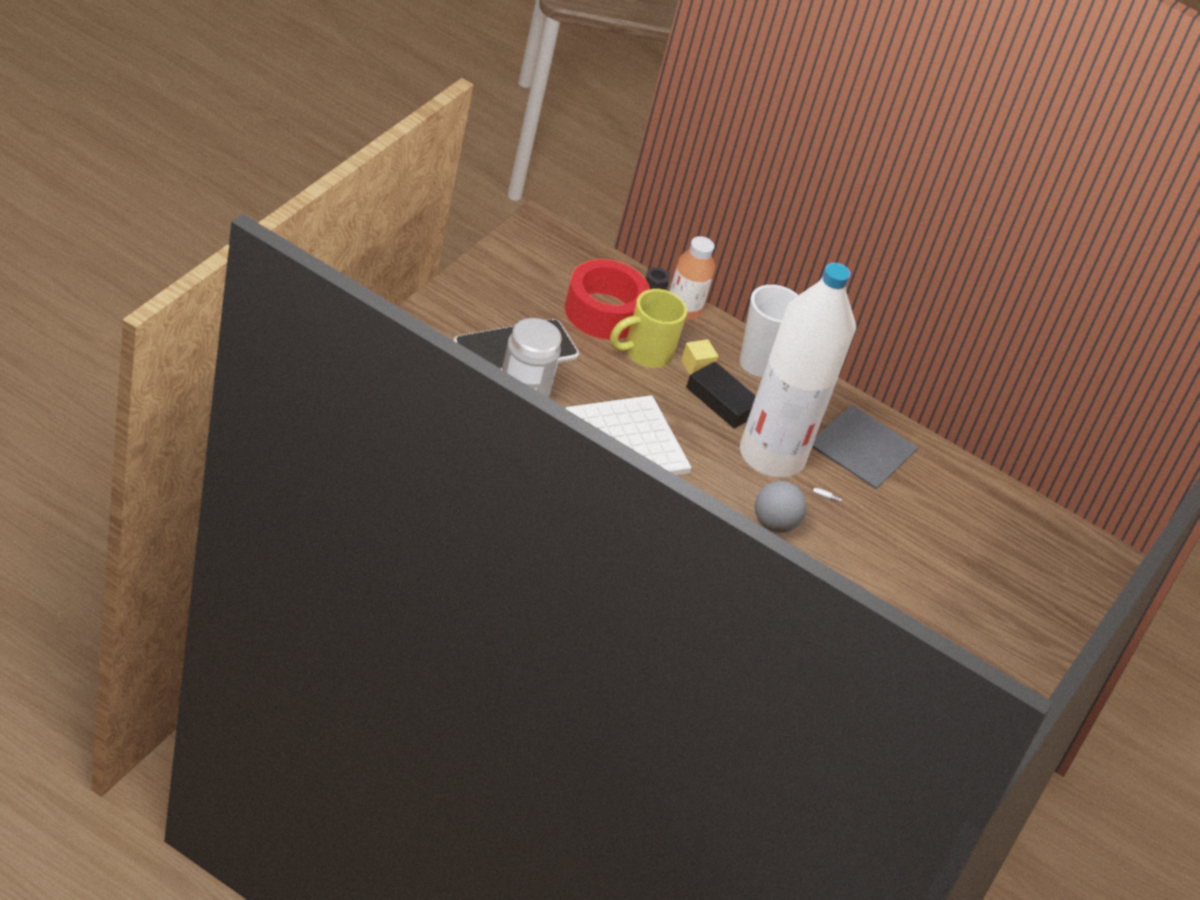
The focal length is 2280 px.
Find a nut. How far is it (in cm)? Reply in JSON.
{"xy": [657, 278], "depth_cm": 312.8}
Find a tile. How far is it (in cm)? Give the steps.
Pixel: (863, 446)
Edge pixels: (830, 424), (897, 468)
Size in the image = √((897 - 830)² + (468 - 424)²) = 80 px
Physical size ≈ 10.7 cm
Distance from the camera = focal length · physical size / size in the image = 2280 · 10.7 / 80 = 304.9 cm
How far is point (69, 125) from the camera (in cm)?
439.9
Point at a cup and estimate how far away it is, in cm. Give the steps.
Pixel: (763, 326)
Edge pixels: (743, 368), (778, 286)
Size in the image = √((778 - 743)² + (368 - 286)²) = 89 px
Physical size ≈ 11.8 cm
Distance from the camera = focal length · physical size / size in the image = 2280 · 11.8 / 89 = 302.3 cm
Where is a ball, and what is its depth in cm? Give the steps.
Pixel: (780, 506)
Edge pixels: (755, 507), (806, 507)
Size in the image = 806 - 755 = 51 px
Physical size ≈ 6.2 cm
Distance from the camera = focal length · physical size / size in the image = 2280 · 6.2 / 51 = 277.2 cm
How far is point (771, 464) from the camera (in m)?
2.886
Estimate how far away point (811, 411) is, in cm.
282.4
